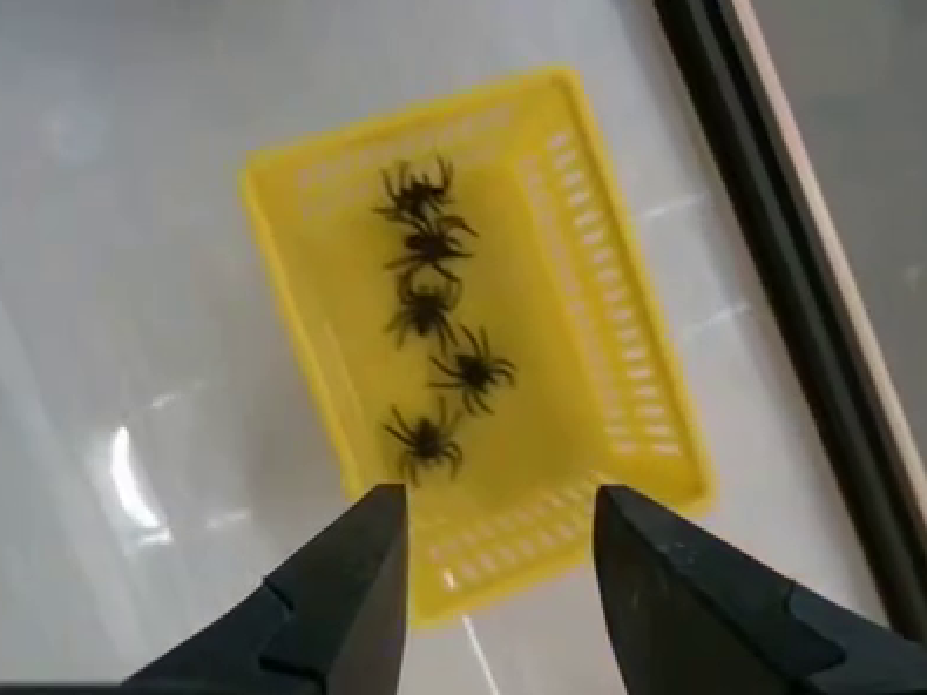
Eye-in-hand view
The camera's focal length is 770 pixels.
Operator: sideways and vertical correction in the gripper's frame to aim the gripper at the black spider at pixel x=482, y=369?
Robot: 2 millimetres right, then 35 millimetres down
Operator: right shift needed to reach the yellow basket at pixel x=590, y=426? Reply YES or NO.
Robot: YES
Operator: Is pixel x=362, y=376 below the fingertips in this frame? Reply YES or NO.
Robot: NO
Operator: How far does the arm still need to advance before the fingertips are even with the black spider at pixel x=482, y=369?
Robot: approximately 180 millimetres
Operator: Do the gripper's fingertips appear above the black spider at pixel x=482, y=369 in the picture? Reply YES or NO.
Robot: NO
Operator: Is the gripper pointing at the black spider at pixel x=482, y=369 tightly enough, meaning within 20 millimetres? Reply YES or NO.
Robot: NO
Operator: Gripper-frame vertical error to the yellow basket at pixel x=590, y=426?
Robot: 58 millimetres down
